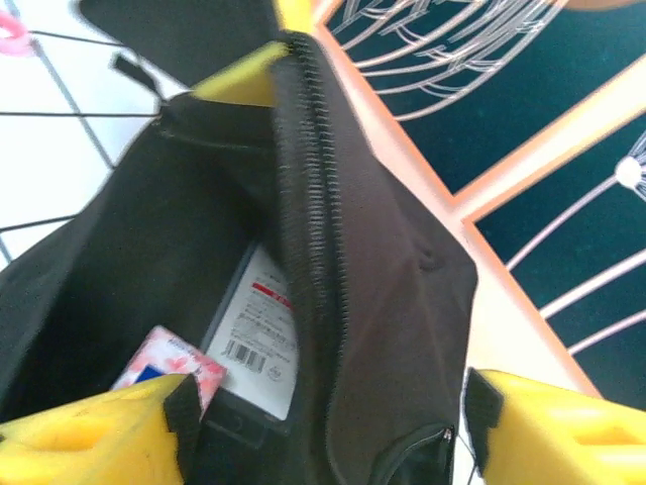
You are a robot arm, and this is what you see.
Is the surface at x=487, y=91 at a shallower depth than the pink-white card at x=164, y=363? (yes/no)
no
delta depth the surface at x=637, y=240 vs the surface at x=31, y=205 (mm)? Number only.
151
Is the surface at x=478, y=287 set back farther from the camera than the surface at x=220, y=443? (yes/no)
yes
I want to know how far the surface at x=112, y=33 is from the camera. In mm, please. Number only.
113
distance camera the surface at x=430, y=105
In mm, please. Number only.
514
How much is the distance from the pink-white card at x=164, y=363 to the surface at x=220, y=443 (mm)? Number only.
81
